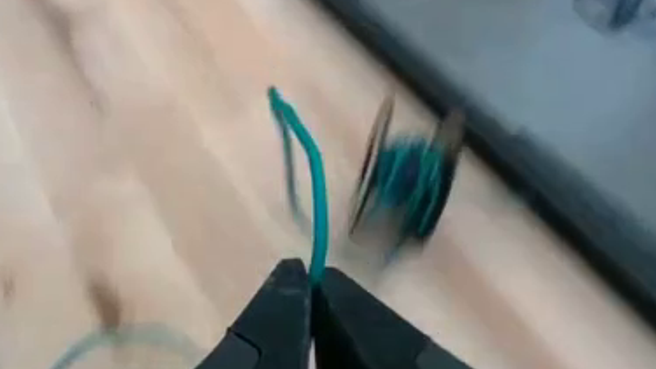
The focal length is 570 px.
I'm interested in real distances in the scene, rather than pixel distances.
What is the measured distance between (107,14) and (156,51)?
0.173 ft

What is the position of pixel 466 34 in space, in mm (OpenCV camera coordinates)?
(459, -508, 1982)

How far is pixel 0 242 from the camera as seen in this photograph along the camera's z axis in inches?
9.41

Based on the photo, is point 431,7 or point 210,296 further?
point 431,7

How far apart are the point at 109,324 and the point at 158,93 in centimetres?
15.1

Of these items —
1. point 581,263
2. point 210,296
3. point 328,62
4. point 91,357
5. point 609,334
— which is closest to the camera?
point 91,357

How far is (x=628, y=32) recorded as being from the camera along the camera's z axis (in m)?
2.220

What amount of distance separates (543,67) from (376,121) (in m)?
1.754

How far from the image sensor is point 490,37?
200.3 cm

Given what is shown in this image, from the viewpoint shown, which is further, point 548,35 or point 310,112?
point 548,35

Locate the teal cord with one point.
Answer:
(321, 200)

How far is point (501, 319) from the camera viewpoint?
273 millimetres

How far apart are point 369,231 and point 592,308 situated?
112 mm

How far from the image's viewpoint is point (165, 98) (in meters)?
0.325

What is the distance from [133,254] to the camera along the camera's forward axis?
251mm

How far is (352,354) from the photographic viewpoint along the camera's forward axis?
0.248 feet

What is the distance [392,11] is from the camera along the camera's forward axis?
199.9cm

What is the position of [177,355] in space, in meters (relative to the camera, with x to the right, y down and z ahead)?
(-0.061, 0.070, 0.224)
